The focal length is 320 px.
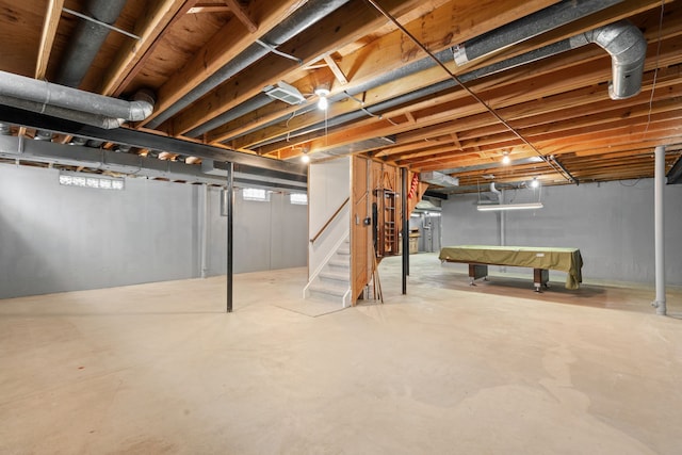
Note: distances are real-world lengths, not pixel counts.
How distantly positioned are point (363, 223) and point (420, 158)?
64.2 inches

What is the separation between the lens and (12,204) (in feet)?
18.2

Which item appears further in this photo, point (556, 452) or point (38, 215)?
point (38, 215)

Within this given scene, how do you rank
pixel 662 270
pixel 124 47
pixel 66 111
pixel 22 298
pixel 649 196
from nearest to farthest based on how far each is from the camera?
pixel 124 47 < pixel 66 111 < pixel 662 270 < pixel 22 298 < pixel 649 196

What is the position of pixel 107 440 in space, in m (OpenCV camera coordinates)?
(-1.32, 1.20, 1.79)

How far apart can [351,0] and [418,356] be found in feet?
9.35

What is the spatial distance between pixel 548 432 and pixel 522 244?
8.50m

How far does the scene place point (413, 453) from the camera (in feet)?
5.53

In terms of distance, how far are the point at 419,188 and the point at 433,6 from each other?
5.05 m

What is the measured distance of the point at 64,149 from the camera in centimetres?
442

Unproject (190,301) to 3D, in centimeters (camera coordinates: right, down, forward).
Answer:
(-251, 122, 528)

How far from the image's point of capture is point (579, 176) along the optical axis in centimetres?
743

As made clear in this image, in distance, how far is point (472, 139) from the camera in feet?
15.6

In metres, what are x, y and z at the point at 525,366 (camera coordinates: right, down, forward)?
(1.60, 1.20, 2.76)

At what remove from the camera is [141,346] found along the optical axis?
319 cm

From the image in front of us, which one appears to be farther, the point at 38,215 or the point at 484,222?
the point at 484,222

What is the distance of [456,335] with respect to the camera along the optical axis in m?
3.55

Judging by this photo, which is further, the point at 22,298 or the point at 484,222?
the point at 484,222

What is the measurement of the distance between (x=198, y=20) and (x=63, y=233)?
598cm

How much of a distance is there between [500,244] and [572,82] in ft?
25.4

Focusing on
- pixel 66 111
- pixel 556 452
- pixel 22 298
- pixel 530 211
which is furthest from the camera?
pixel 530 211

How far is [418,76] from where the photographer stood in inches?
105

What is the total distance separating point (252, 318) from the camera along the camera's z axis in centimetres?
427
